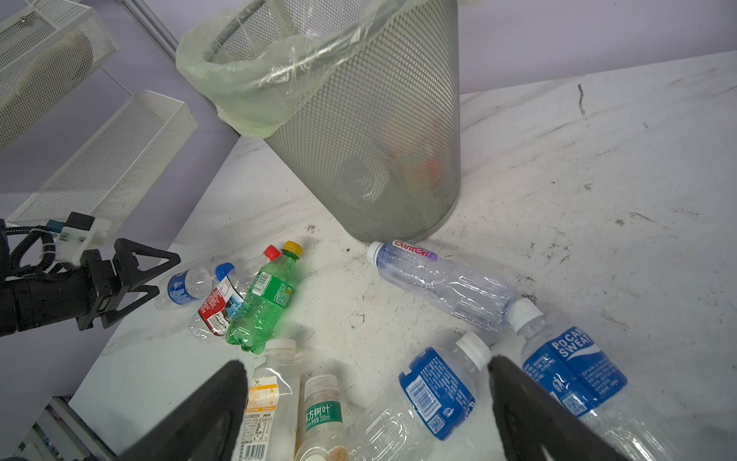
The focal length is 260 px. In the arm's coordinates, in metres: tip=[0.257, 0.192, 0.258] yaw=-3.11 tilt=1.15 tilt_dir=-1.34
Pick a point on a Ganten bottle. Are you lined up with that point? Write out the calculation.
Ganten bottle: pixel (442, 279)
Spot straight below the gripper: (443, 403)
Gap right in the image ≈ 0.018 m
Gap up in the image ≈ 0.110 m
Image right, in the arm's axes = (cos(yaw), sin(yaw)) = (cos(-3.11), sin(-3.11)) = (-1.000, -0.032)
Image up, in the arm's axes = (-sin(yaw), cos(yaw)) = (0.032, -1.000)
Move = gap right · image right + gap up · image up = 0.018 · (-1.000, -0.032) + 0.110 · (0.032, -1.000) = (-0.014, -0.111) m
New position = tip + move = (0.257, 0.192) + (-0.014, -0.111) = (0.243, 0.081) m
Length of the move = √((-0.014)² + (-0.111)²) = 0.112 m
Lined up (within 0.02 m)? 0.112 ≥ 0.02, so no
